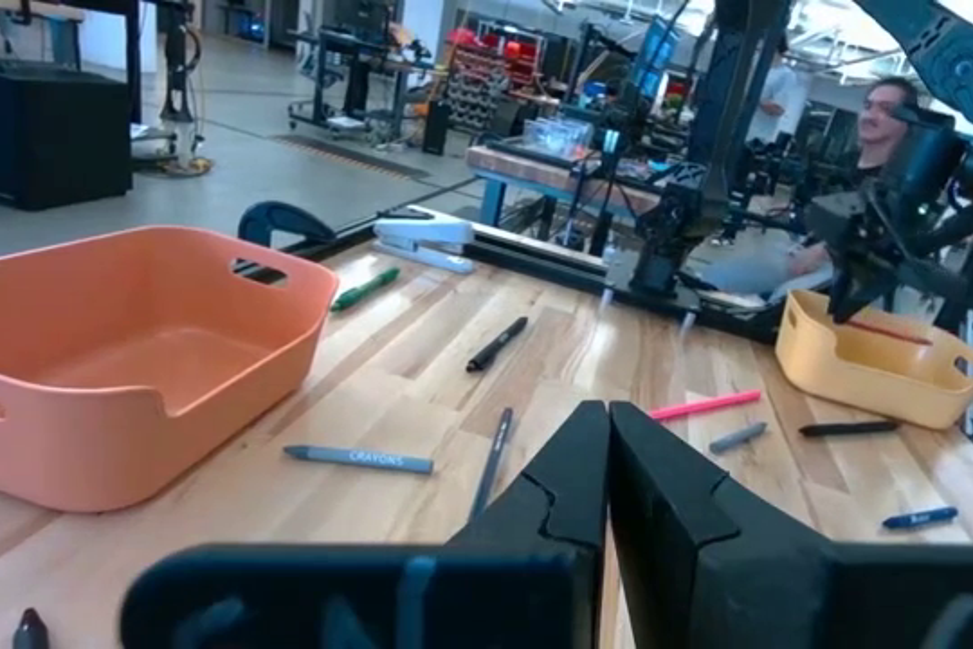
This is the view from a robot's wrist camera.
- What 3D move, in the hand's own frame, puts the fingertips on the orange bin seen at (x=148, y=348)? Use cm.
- The gripper should go 29.7cm left, 9.3cm down and 27.4cm forward.
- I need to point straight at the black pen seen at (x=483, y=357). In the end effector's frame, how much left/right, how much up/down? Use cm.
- The alignment correction needed for the black pen seen at (x=483, y=357) in the end effector's frame is 8.0cm left and 14.2cm down.
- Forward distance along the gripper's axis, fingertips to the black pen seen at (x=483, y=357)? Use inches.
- 14.8in along the approach axis.
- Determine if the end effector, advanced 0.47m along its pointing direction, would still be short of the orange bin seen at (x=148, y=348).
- No
